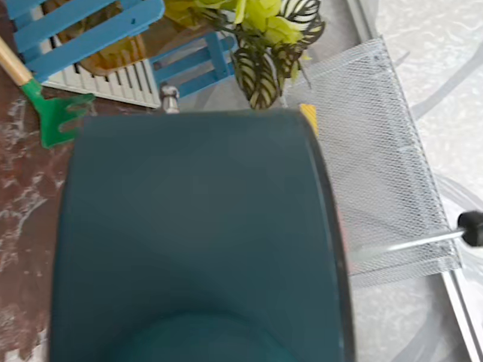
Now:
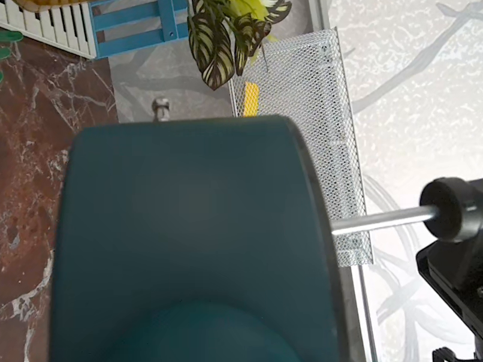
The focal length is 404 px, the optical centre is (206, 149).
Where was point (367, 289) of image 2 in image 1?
[465, 298]
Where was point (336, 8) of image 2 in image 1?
[383, 17]
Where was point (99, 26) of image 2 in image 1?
[161, 78]
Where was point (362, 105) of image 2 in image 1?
[427, 106]
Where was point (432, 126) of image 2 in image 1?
out of view
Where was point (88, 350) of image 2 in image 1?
on the gripper
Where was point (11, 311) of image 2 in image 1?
hidden
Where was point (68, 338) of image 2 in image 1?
on the gripper
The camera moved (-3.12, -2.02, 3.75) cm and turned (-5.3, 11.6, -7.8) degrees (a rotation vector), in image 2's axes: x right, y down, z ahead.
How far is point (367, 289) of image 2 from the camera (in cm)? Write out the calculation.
Same point in image 1: (465, 298)
Lens distortion: small, but non-square pixels can throw off triangulation
Depth by eye ≈ 71.1 cm
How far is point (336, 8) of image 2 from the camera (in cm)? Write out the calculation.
Same point in image 1: (383, 17)
Lens distortion: small, but non-square pixels can throw off triangulation
Depth by eye ≈ 72.3 cm
